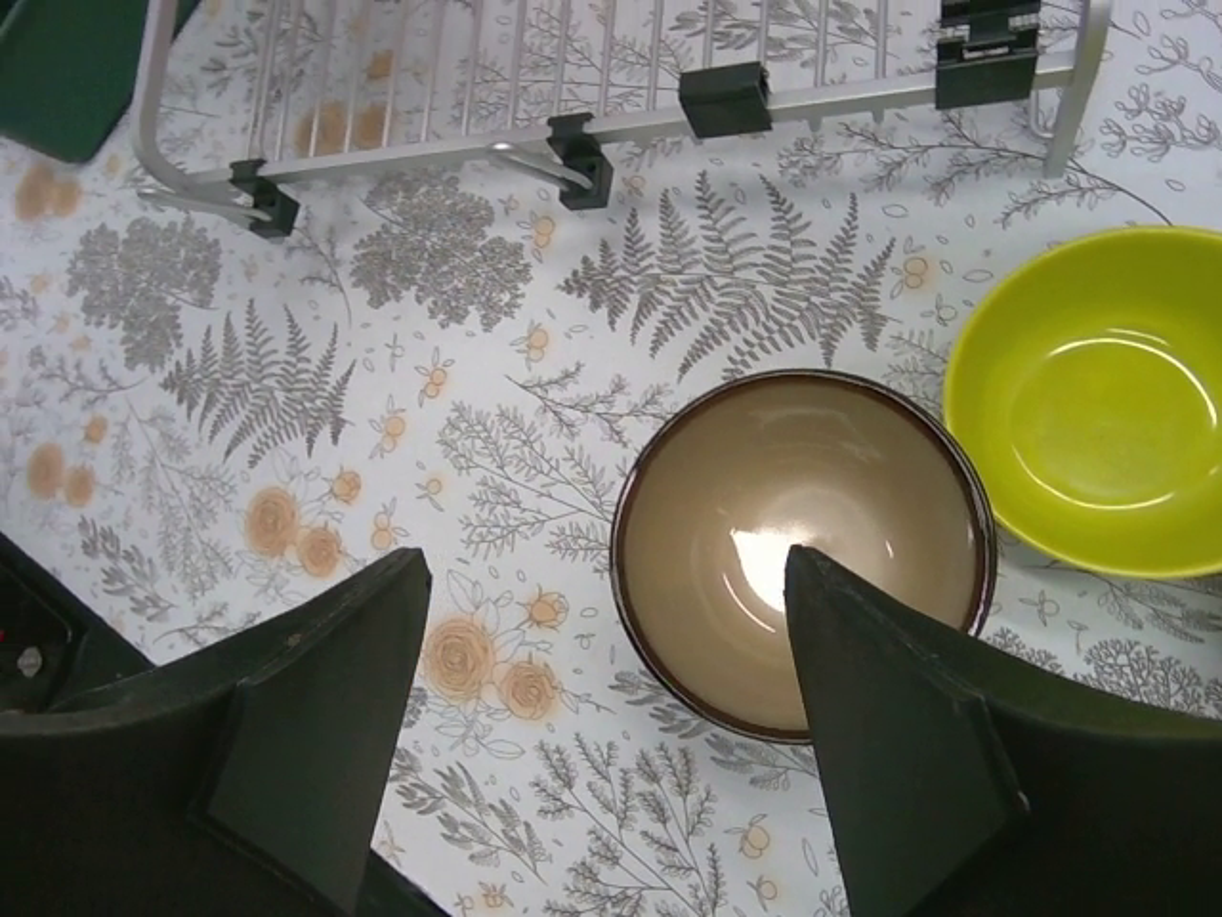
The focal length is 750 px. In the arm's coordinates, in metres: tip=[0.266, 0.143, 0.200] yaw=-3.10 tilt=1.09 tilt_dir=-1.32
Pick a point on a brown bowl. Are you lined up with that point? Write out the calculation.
Brown bowl: pixel (829, 463)
Going straight down, the gripper lands at: (750, 580)
Gap right in the picture ≈ 0.032 m
Gap up in the picture ≈ 0.039 m
Picture right, in the arm's axes = (cos(yaw), sin(yaw)) = (cos(-3.10), sin(-3.10)) = (-0.999, -0.042)
Picture up, in the arm's axes = (-sin(yaw), cos(yaw)) = (0.042, -0.999)
Move = gap right · picture right + gap up · picture up = 0.032 · (-0.999, -0.042) + 0.039 · (0.042, -0.999) = (-0.030, -0.040) m
Target = tip + move = (0.266, 0.143) + (-0.030, -0.040) = (0.236, 0.103) m
Distance to move = √((-0.030)² + (-0.040)²) = 0.050 m
Lined up (within 0.02 m)? 0.050 ≥ 0.02, so no
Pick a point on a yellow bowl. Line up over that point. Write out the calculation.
Yellow bowl: pixel (1083, 377)
Going straight down, the gripper lands at: (750, 580)
Gap right in the picture ≈ 0.120 m
Gap up in the picture ≈ 0.073 m
Picture right, in the arm's axes = (cos(yaw), sin(yaw)) = (cos(-3.10), sin(-3.10)) = (-0.999, -0.042)
Picture up, in the arm's axes = (-sin(yaw), cos(yaw)) = (0.042, -0.999)
Move = gap right · picture right + gap up · picture up = 0.120 · (-0.999, -0.042) + 0.073 · (0.042, -0.999) = (-0.117, -0.078) m
Target = tip + move = (0.266, 0.143) + (-0.117, -0.078) = (0.149, 0.065) m
Distance to move = √((-0.117)² + (-0.078)²) = 0.141 m
Lined up before moving (within 0.02 m)? 0.141 ≥ 0.02, so no
